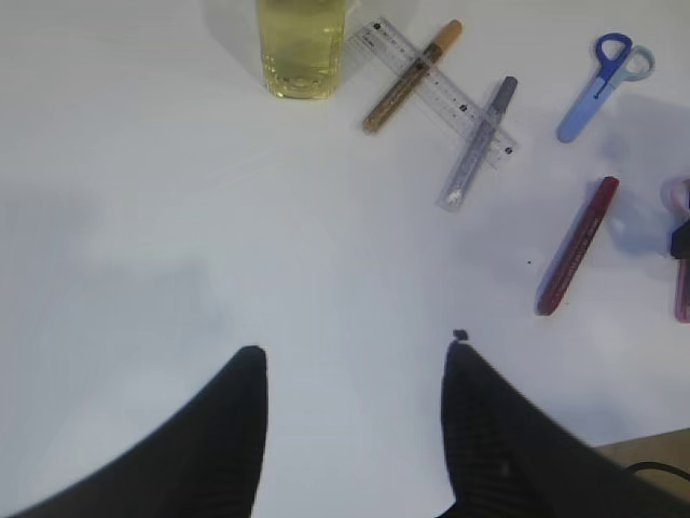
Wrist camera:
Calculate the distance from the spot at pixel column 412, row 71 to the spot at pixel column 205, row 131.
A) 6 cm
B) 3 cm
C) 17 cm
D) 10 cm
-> C) 17 cm
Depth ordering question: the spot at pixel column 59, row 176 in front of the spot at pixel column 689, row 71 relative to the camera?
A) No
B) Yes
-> B) Yes
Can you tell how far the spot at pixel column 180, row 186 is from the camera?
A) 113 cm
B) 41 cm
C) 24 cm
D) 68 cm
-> B) 41 cm
